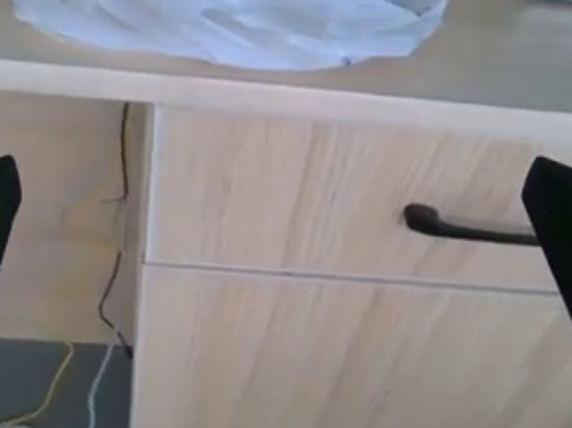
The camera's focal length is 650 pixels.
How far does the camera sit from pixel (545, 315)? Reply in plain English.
Its depth is about 0.506 m.

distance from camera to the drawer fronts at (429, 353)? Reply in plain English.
I'd estimate 0.531 m.

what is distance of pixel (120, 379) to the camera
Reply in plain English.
Depth: 1.222 m.

